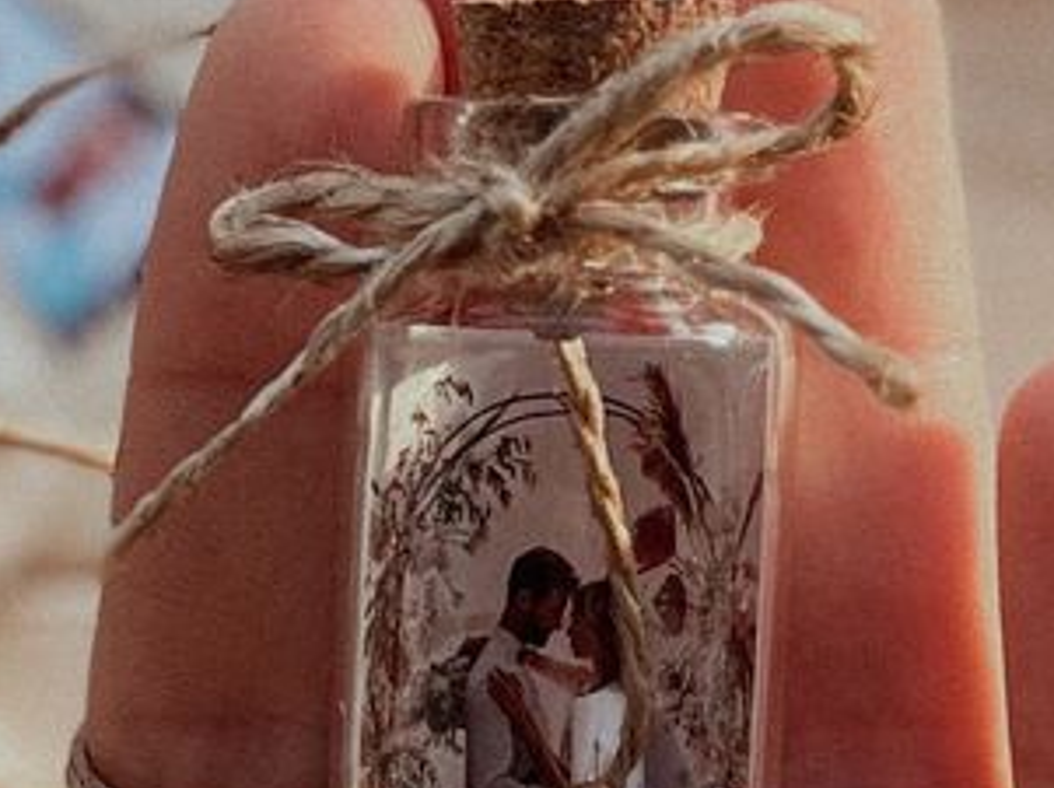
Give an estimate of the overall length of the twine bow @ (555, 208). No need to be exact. roughly 0.05 metres
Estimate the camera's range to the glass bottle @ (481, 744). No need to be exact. roughly 0.25 metres
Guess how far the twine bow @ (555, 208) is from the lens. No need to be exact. roughly 0.24 metres
